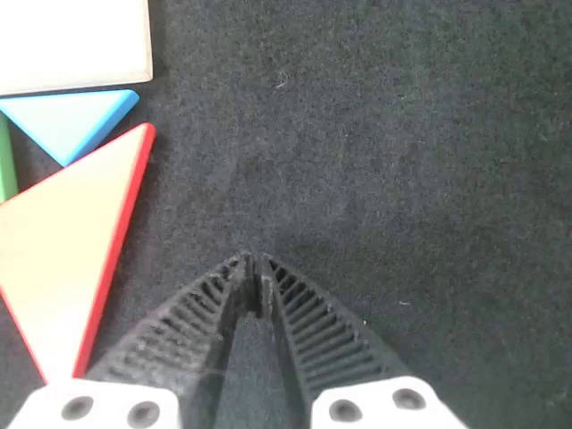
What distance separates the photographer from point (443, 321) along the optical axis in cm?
13.3

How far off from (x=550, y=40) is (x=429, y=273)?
8.8 cm

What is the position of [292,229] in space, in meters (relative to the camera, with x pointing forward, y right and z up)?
(0.135, 0.004, -0.007)

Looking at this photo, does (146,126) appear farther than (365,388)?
Yes

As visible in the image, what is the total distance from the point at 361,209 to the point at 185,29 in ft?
0.284

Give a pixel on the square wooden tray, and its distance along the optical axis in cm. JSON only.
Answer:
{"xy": [71, 45], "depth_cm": 14.1}

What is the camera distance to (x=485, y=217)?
5.30 inches

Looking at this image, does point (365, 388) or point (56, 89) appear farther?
point (56, 89)

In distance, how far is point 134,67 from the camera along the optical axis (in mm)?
140

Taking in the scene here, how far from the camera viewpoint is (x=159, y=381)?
76 millimetres

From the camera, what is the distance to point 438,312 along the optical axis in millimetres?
133

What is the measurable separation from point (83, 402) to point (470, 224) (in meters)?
0.120

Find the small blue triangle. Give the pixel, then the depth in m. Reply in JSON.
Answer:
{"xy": [67, 121], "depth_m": 0.135}

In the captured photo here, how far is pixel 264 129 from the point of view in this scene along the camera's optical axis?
137mm

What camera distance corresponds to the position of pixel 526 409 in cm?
13.0

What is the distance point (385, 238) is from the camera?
0.134 m

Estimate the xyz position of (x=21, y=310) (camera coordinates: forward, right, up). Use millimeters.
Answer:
(134, -85, -34)

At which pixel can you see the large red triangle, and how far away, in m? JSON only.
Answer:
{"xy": [62, 242], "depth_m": 0.134}

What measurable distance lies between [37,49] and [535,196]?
176mm
